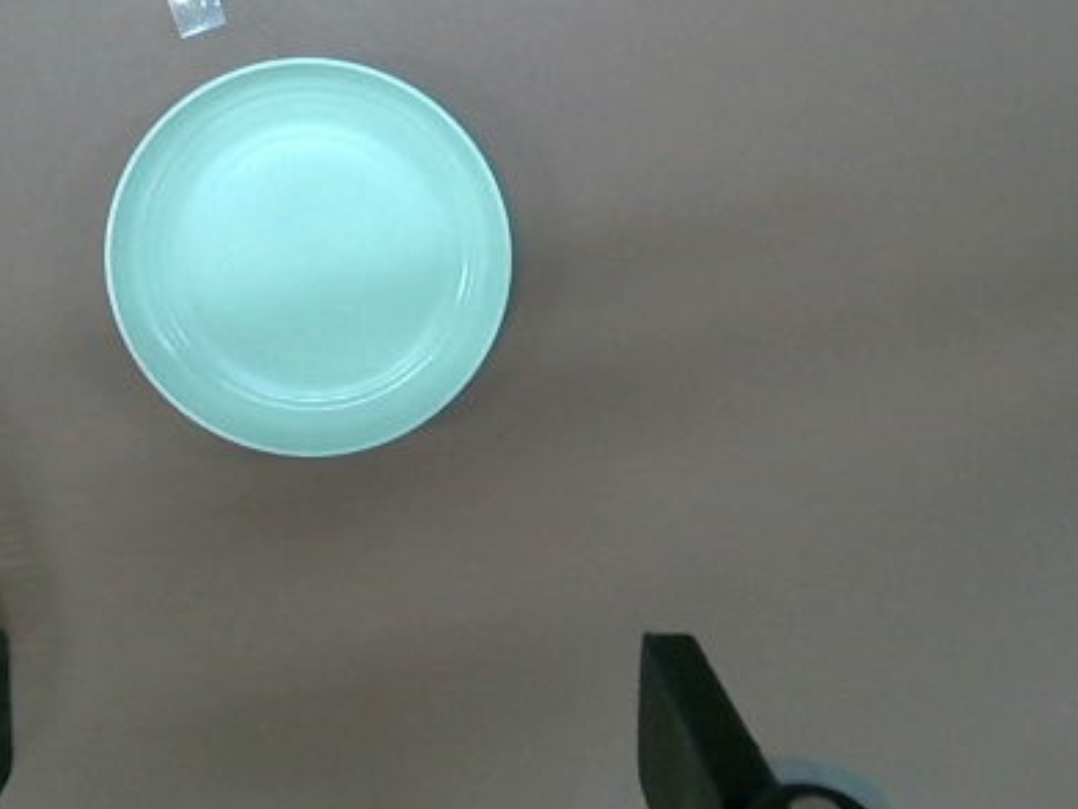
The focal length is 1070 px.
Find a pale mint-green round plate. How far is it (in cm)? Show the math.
Location: (306, 227)
Edges: (105, 257), (510, 257)
Apparent span = 510 - 105 = 405 px
Actual span: about 19.8 cm
Depth = focal length * actual span / apparent span = 1070 * 19.8 / 405 = 52.3 cm
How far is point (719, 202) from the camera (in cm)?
54.7
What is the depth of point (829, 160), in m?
0.55
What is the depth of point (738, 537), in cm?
57.5
